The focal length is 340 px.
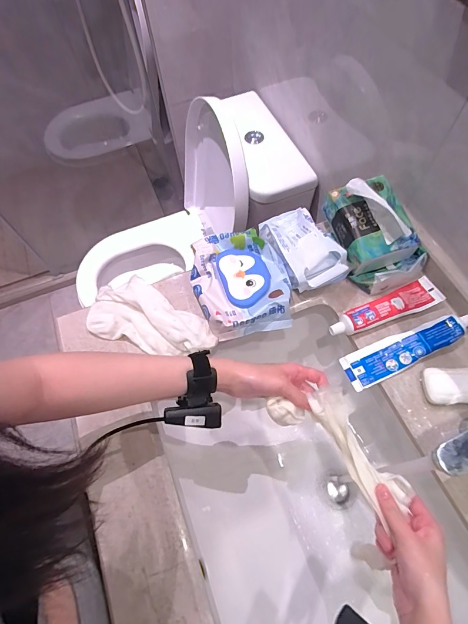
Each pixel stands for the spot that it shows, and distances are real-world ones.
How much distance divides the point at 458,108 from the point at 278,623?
0.715 metres

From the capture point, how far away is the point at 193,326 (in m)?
0.507

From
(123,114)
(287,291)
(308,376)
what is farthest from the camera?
(123,114)

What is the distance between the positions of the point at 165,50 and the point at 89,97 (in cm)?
94.8

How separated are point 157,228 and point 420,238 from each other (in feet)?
3.080

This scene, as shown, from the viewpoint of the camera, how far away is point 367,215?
0.525 metres

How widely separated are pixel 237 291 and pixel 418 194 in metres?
0.324

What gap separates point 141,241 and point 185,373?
0.963 meters

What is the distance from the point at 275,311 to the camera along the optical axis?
0.482 metres

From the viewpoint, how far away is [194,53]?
3.432 ft

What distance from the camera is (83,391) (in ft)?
1.122

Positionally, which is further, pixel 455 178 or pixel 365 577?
pixel 365 577

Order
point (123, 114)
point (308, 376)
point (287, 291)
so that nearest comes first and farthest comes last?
1. point (308, 376)
2. point (287, 291)
3. point (123, 114)

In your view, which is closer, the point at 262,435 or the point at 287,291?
the point at 287,291

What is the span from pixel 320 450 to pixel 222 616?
27.5cm

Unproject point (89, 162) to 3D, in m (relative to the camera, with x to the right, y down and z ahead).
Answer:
(-0.641, -0.661, 1.503)

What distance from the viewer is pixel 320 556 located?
53.3 cm

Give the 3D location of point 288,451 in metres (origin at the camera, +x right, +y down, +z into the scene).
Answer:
(0.096, 0.247, 0.603)

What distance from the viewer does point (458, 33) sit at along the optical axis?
384mm

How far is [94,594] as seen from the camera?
1.235ft

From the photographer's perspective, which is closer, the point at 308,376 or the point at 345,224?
the point at 308,376

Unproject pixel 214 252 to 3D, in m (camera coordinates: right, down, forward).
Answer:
(-0.032, -0.095, 0.545)

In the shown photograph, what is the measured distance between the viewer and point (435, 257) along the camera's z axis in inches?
20.60
